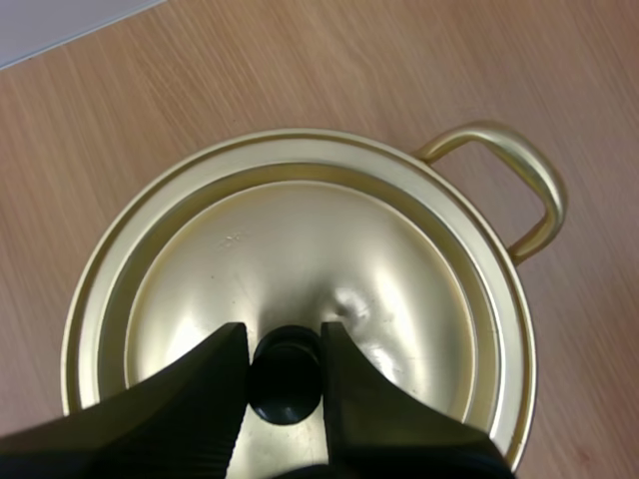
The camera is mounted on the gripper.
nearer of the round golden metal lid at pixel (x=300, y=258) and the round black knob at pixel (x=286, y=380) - the round black knob
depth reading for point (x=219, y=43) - 22cm
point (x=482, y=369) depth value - 13cm
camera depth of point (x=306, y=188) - 14cm
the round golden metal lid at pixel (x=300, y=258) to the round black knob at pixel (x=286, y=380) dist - 4cm
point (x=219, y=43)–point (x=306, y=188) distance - 13cm
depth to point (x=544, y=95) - 22cm
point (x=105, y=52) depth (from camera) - 22cm
